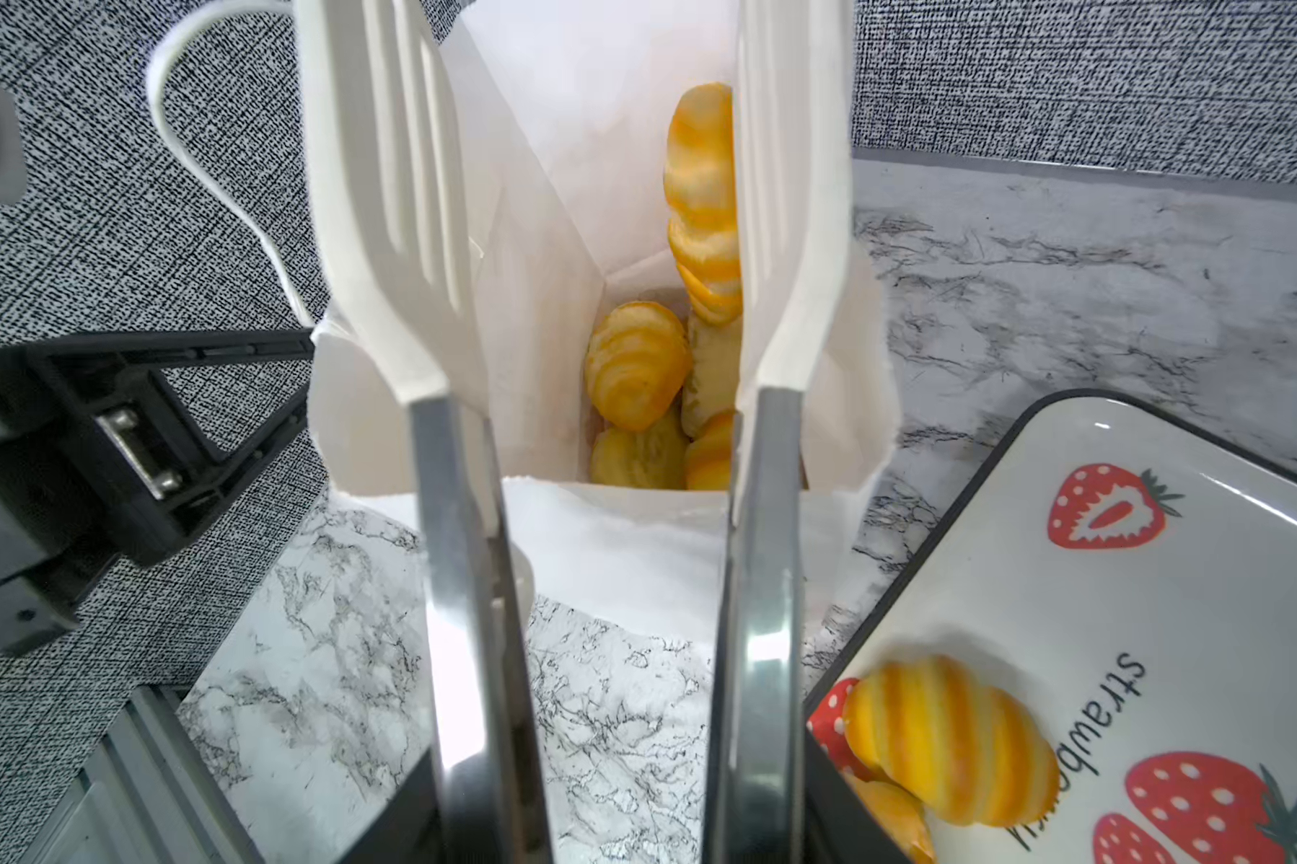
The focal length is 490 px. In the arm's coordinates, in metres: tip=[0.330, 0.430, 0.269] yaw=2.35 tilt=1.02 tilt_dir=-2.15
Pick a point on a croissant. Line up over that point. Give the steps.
Croissant: at (941, 731)
Where the gripper would land: (752, 706)
Gap right in the image ≈ 0.091 m
Gap up in the image ≈ -0.011 m
Image right, in the arm's axes = (cos(yaw), sin(yaw)) = (cos(2.35), sin(2.35)) = (-0.703, 0.711)
Image up, in the arm's axes = (-sin(yaw), cos(yaw)) = (-0.711, -0.703)
Move = gap right · image right + gap up · image up = 0.091 · (-0.703, 0.711) + (-0.011) · (-0.711, -0.703) = (-0.056, 0.072) m
Target = tip + move = (0.330, 0.430) + (-0.056, 0.072) = (0.274, 0.502) m
Length of the move = √((-0.056)² + 0.072²) = 0.091 m
Lined up before the move (within 0.02 m)? 0.091 ≥ 0.02, so no
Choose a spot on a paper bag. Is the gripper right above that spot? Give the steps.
Paper bag: at (570, 76)
Where the gripper would land: (752, 706)
Gap right in the image ≈ -0.028 m
Gap up in the image ≈ 0.237 m
Image right, in the arm's axes = (cos(yaw), sin(yaw)) = (cos(2.35), sin(2.35)) = (-0.703, 0.711)
Image up, in the arm's axes = (-sin(yaw), cos(yaw)) = (-0.711, -0.703)
Move = gap right · image right + gap up · image up = -0.028 · (-0.703, 0.711) + 0.237 · (-0.711, -0.703) = (-0.149, -0.187) m
Target = tip + move = (0.330, 0.430) + (-0.149, -0.187) = (0.181, 0.243) m
Length of the move = √((-0.149)² + (-0.187)²) = 0.239 m
Lined up (within 0.02 m)? 0.239 ≥ 0.02, so no
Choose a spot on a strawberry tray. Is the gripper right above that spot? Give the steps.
Strawberry tray: at (1123, 575)
Where the gripper would land: (752, 706)
Gap right in the image ≈ 0.209 m
Gap up in the image ≈ 0.058 m
Image right, in the arm's axes = (cos(yaw), sin(yaw)) = (cos(2.35), sin(2.35)) = (-0.703, 0.711)
Image up, in the arm's axes = (-sin(yaw), cos(yaw)) = (-0.711, -0.703)
Move = gap right · image right + gap up · image up = 0.209 · (-0.703, 0.711) + 0.058 · (-0.711, -0.703) = (-0.188, 0.108) m
Target = tip + move = (0.330, 0.430) + (-0.188, 0.108) = (0.142, 0.538) m
Length of the move = √((-0.188)² + 0.108²) = 0.217 m
Lined up (within 0.02 m)? 0.217 ≥ 0.02, so no
